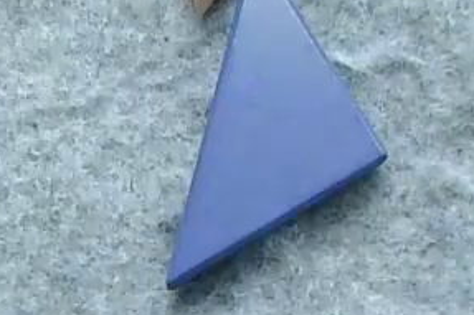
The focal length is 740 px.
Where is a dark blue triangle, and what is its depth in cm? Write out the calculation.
Location: (288, 141)
Opposite edges: (208, 119), (379, 163)
Apparent size = sqrt((379 - 208)^2 + (163 - 119)^2) = 177 px
Real size ≈ 3.3 cm
Distance = focal length * real size / apparent size = 740 * 3.3 / 177 = 13.8 cm
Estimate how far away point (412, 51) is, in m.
0.145
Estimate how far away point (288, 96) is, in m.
0.139
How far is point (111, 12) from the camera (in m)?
0.152
